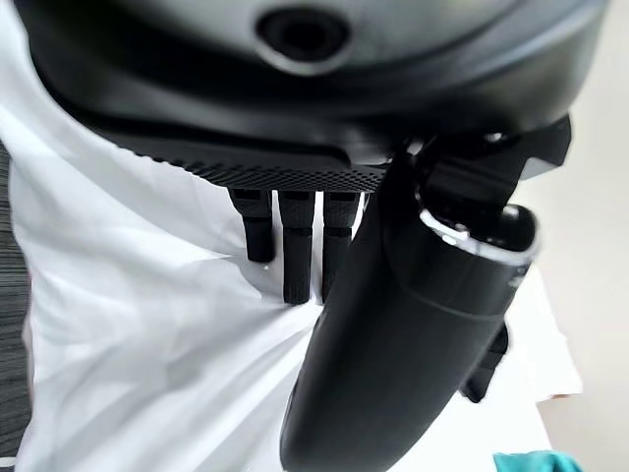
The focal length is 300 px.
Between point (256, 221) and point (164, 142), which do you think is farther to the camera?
point (256, 221)

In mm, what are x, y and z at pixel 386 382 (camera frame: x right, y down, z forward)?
(13, 31, 69)

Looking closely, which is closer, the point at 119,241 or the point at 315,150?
the point at 315,150

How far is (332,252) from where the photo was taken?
15.3 centimetres

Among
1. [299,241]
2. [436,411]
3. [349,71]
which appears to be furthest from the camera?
[299,241]

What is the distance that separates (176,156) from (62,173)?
0.188 meters

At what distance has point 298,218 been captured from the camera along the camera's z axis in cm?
14.4

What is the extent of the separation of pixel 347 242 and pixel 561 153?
0.314ft

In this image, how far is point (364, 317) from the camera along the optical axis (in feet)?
0.215

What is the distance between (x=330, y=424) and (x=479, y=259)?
0.185ft

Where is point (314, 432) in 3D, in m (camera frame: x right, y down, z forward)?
(-0.004, 0.050, 0.081)

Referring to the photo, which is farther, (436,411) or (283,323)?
(283,323)

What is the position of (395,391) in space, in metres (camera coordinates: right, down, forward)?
(0.016, 0.034, 0.069)

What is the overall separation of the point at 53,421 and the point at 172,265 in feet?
0.329

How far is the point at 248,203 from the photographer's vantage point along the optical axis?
0.138 metres

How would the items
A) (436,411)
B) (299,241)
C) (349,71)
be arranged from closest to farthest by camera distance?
(349,71) → (436,411) → (299,241)

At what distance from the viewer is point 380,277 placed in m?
0.061

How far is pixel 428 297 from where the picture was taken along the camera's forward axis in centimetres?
5.7

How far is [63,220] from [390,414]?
0.228 m

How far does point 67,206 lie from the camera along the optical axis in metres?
0.191

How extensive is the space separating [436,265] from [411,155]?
2.3 cm

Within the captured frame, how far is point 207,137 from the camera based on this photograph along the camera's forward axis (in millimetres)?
60

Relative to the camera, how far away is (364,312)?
0.214 feet
